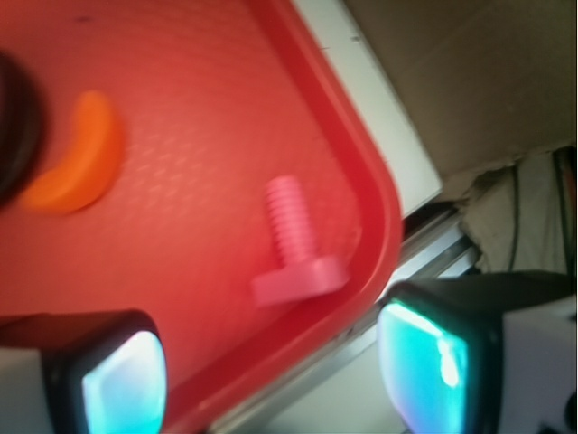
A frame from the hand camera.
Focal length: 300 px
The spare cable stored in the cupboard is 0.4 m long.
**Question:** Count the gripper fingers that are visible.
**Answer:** Two gripper fingers are visible.

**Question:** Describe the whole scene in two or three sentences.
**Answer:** A red tray with a textured surface and a raised rim holds a pink plastic bolt, a curved orange piece and a dark round object that is partly cut off at the left edge. The gripper's two fingers, with glowing blue-green pads, reach in from the bottom corners. Beyond the tray are a white edge, some metal rails and a brown surface that looks like cardboard.

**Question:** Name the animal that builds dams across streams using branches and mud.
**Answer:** The beaver builds dams from branches and mud.

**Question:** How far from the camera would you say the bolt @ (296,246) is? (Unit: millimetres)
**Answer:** 137 millimeters.

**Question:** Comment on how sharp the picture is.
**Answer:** The picture is rather soft and blurry overall.

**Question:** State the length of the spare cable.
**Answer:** The spare cable is 0.4 m long.

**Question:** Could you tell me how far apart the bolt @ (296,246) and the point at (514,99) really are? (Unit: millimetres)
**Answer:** 121 millimeters.

